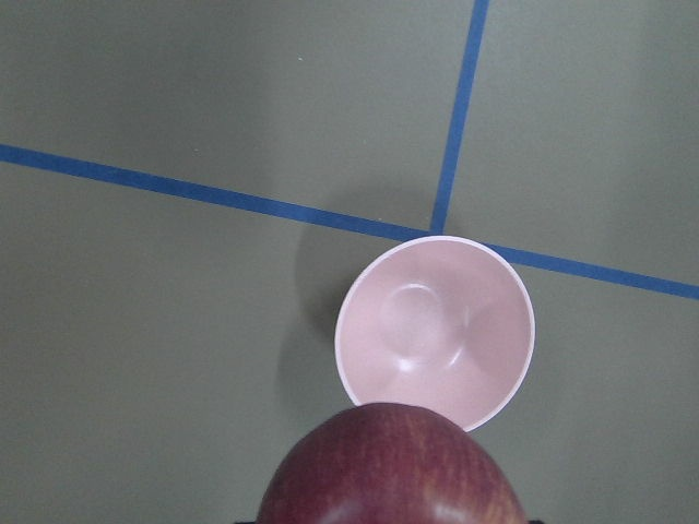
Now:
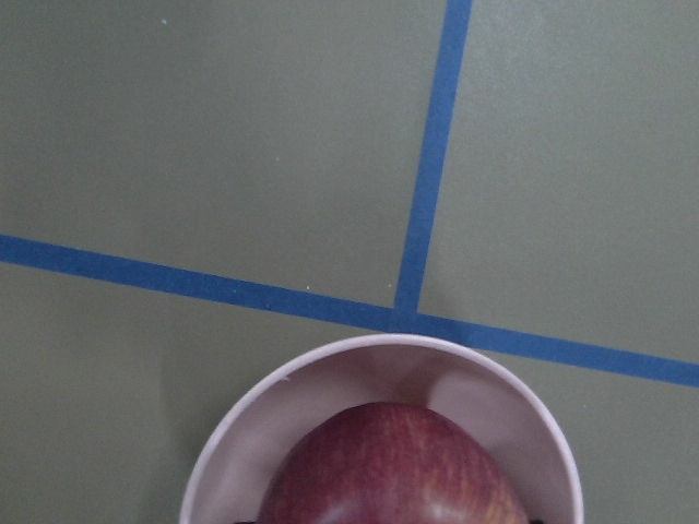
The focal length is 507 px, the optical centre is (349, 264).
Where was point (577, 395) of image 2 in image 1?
[534, 283]
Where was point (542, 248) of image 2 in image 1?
[515, 195]
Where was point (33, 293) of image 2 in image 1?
[221, 221]
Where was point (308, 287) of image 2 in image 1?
[379, 218]
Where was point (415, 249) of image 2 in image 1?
[441, 195]
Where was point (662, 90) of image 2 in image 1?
[586, 100]
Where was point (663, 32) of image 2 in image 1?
[588, 65]
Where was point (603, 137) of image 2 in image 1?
[551, 128]
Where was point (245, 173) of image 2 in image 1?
[343, 150]
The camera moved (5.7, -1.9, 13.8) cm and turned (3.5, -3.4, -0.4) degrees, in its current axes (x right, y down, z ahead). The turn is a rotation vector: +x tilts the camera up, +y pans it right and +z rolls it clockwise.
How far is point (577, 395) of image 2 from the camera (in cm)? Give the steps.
Match in image 1: (534, 283)
Lens distortion: small
Without the rotation = (534, 283) rotated by (-3.5, 3.4, 0.4) degrees = (570, 316)
Parallax in y = 316 − 395 = -79 px
Pixels from centre = 316 − 264 = 52 px
Depth = (focal length × move down − pixels from centre × move ahead) / parallax = (507 × (-1.9) − 52 × 13.8) / (-79) = (-963.3 − 717.6) / (-79) = -1680.9 / (-79) = 21.3 cm
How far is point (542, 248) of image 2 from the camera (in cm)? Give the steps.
Match in image 1: (515, 195)
Lens distortion: small
Without the rotation = (515, 195) rotated by (-3.5, 3.4, 0.4) degrees = (548, 226)
Parallax in y = 226 − 248 = -22 px
Pixels from centre = 226 − 264 = -38 px
Depth = (focal length × move down − pixels from centre × move ahead) / parallax = (507 × (-1.9) − (-38) × 13.8) / (-22) = (-963.3 − (-524.4)) / (-22) = -438.9 / (-22) = 19.9 cm
